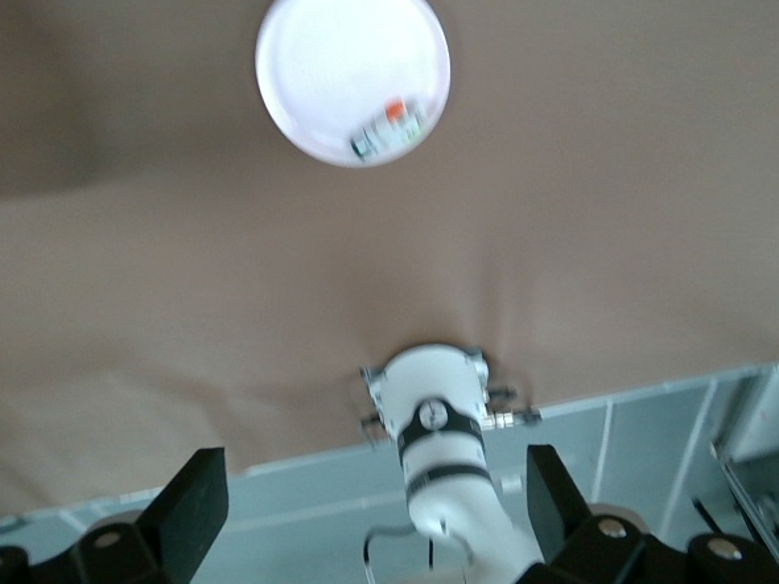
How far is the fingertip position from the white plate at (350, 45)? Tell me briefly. I'd put it at 0.426 m.
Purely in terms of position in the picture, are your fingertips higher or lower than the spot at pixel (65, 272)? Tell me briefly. The fingertips are lower in the picture.
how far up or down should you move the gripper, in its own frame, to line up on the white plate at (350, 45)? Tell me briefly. You'd move 0.234 m up.
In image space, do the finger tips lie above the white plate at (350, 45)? No.
